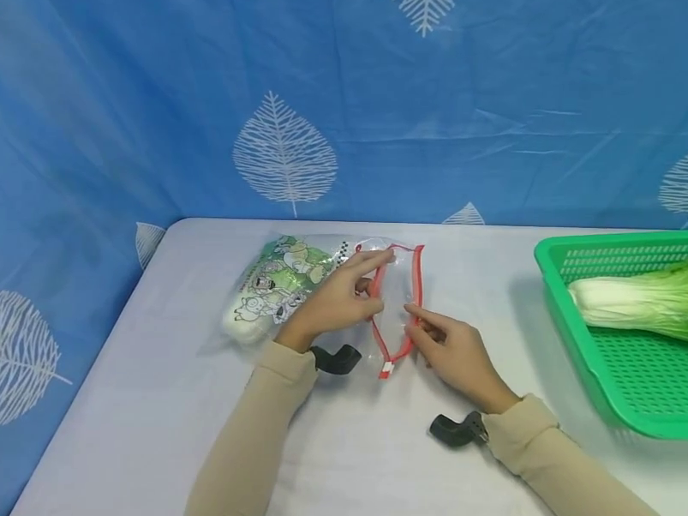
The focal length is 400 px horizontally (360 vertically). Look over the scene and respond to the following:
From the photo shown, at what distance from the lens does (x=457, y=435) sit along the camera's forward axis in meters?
0.478

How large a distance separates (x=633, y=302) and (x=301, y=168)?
48.6 centimetres

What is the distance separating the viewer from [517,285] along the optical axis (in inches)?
25.24

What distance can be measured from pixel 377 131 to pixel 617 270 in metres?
0.387

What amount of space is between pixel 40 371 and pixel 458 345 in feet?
1.669

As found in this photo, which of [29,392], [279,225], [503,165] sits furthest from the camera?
[279,225]

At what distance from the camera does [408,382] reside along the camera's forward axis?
21.62 inches

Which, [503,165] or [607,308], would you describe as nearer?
[607,308]

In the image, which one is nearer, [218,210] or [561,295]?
[561,295]

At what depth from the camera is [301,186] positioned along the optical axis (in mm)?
675

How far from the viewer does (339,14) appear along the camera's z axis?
1.482 feet

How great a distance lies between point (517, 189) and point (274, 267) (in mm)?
408

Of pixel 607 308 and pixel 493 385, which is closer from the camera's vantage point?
pixel 493 385

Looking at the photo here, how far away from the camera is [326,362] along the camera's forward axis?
0.478 meters

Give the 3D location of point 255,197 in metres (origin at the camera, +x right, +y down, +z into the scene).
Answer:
(-0.159, -0.121, 0.703)

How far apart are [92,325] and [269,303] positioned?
27.7cm

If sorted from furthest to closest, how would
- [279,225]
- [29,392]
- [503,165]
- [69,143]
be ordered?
[279,225], [503,165], [69,143], [29,392]

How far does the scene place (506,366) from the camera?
21.96 inches

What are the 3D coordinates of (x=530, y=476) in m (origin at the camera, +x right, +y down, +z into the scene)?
(0.190, 0.251, 0.451)

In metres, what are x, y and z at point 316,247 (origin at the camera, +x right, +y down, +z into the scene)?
(-0.042, -0.017, 0.595)

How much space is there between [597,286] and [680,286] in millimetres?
93

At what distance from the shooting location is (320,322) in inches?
18.03

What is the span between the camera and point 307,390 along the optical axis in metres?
0.475
